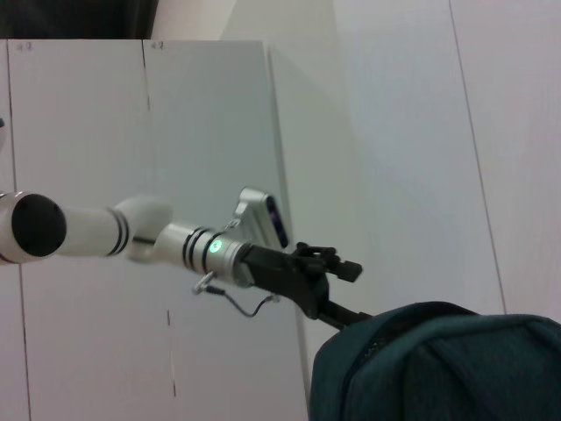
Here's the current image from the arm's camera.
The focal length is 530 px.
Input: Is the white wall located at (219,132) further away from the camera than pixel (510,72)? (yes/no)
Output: Yes.
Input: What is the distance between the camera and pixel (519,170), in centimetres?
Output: 71.5
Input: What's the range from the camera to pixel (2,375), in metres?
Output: 1.318
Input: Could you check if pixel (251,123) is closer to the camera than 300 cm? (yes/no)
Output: Yes.
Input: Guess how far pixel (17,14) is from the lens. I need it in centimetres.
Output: 343.8
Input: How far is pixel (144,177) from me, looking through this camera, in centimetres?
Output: 144.9
